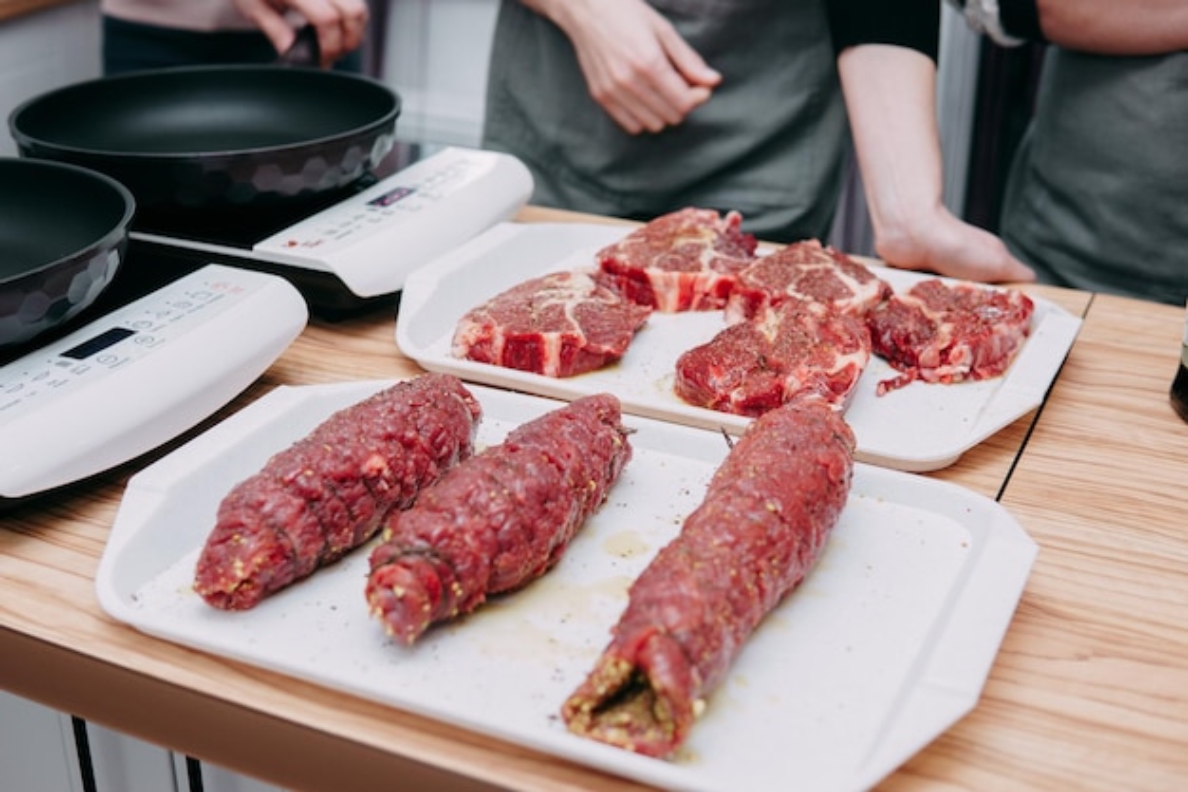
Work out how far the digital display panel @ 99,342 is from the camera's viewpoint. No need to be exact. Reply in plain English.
I'd say 1.1 metres.
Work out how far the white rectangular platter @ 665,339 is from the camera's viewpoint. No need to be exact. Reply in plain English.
I'd say 1.3 metres.
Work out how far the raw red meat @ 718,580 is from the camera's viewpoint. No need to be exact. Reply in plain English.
I'd say 0.9 metres.
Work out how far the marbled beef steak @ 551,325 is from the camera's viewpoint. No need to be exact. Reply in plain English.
I'd say 1.2 metres.
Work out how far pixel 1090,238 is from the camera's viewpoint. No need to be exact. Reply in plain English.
I'd say 1.6 metres.
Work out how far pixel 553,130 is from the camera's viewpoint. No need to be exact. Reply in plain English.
I'd say 1.7 metres.
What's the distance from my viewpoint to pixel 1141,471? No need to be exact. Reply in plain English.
Estimated at 1.1 metres.
